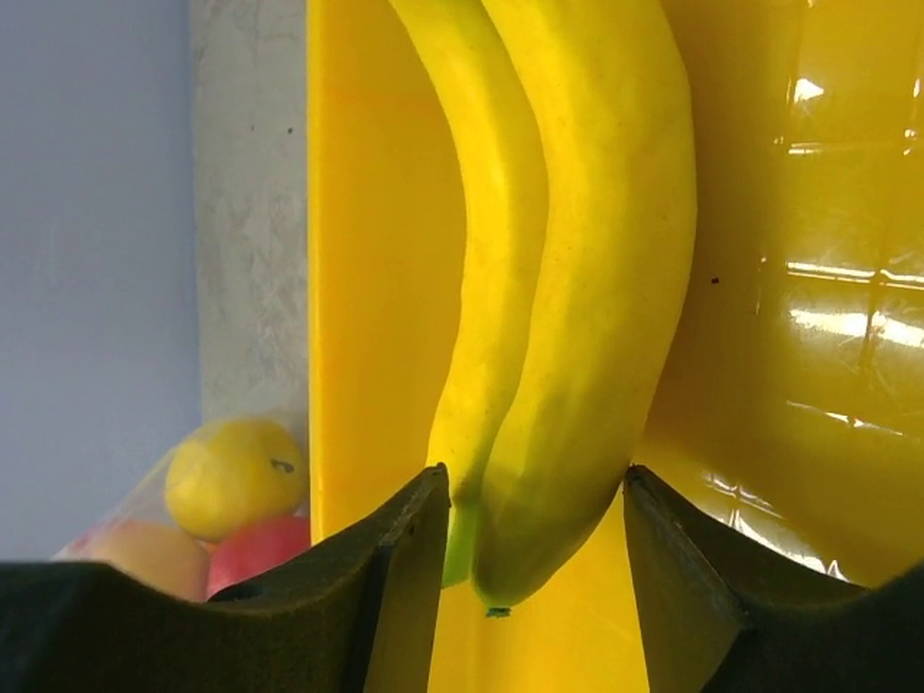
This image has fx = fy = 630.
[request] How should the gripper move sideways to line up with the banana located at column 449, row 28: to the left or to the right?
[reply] Left
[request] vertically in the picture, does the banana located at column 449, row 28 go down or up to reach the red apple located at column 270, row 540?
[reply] Down
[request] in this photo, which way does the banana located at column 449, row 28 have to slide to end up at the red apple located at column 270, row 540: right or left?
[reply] Left
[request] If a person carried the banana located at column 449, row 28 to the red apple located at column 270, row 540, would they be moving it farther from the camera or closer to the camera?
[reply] Farther
